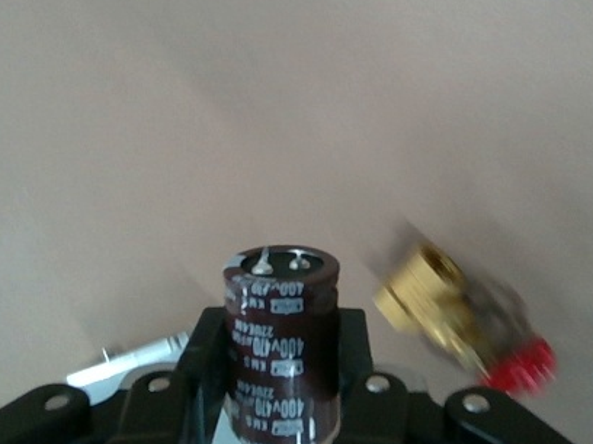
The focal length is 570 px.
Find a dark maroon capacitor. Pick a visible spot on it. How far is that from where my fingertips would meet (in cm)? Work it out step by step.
Where the fingertips would meet: at (281, 359), depth ~ 16.4 cm
Dark maroon capacitor: at (281, 293), depth ~ 13.2 cm
Ahead = object depth - fingertip depth = 13.2 - 16.4 = -3.2 cm
Right of the fingertips ~ 0.2 cm
Down from the fingertips ~ -2.8 cm
Total distance = sqrt(ahead**2 + right**2 + down**2) = sqrt((-3.2)**2 + 0.2**2 + (-2.8)**2) = 4.3 cm
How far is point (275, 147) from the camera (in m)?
0.285
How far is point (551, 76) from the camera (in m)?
0.233
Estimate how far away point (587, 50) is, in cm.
22.7
